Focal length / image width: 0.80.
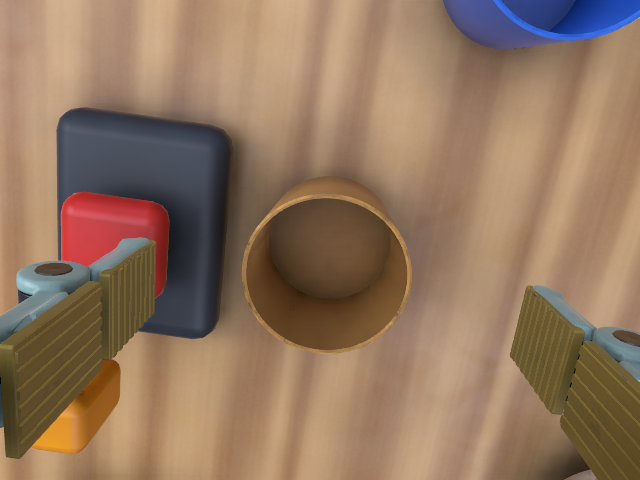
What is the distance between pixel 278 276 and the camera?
0.284 meters

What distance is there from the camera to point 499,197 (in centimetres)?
28.1

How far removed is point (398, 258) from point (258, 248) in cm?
6.9

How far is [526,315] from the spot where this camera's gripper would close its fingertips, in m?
0.076

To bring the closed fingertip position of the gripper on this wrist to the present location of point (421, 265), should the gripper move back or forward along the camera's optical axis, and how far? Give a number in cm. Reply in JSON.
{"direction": "forward", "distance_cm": 9.0}

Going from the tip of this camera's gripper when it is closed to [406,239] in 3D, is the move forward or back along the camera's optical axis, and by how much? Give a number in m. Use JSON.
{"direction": "forward", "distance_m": 0.086}

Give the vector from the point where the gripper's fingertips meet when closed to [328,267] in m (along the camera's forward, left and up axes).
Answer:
(0.084, 0.002, 0.012)

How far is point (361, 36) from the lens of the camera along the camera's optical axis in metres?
0.261

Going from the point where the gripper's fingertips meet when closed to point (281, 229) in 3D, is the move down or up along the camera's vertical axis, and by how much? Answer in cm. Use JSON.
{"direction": "up", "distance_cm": 3.3}

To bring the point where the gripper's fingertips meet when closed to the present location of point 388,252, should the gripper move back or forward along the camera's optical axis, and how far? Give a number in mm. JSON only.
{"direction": "forward", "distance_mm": 80}

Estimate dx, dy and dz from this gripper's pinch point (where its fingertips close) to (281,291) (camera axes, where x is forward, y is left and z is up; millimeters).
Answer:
(71, 27, -1)

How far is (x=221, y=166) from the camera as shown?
259 mm

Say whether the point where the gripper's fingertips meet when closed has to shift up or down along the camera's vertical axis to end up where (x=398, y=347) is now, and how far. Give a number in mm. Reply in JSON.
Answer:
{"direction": "down", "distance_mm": 38}

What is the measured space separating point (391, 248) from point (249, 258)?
84 mm

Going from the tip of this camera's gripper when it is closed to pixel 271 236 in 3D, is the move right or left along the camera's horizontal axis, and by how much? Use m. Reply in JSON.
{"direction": "left", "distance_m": 0.033}

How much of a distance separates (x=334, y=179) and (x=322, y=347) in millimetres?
86

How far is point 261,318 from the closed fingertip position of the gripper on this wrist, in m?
0.048

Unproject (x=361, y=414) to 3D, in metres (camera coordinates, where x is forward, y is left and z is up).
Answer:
(0.323, -0.026, -0.110)

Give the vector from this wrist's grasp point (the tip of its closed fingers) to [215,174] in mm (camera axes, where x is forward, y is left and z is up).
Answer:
(55, 59, 60)

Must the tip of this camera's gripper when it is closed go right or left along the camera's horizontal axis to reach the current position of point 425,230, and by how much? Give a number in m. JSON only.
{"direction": "right", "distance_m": 0.053}
